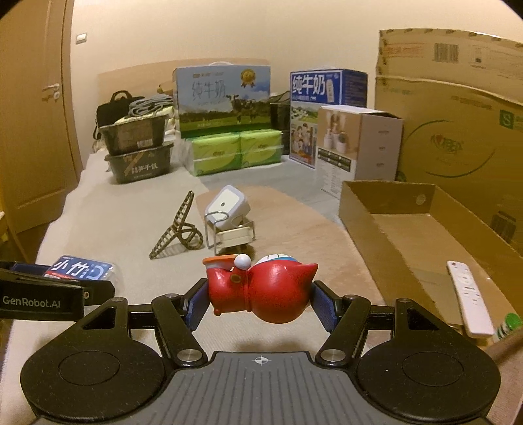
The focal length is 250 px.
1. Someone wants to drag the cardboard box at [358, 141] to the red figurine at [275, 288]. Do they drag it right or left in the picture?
Left
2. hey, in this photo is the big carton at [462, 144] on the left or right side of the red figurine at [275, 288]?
Right
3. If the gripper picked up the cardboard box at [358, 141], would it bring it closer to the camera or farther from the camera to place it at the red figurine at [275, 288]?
Closer
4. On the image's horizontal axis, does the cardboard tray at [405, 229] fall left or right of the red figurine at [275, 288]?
Right
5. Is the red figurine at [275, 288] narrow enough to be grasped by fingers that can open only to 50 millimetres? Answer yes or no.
Yes
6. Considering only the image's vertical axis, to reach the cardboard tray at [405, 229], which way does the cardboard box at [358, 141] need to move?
Down
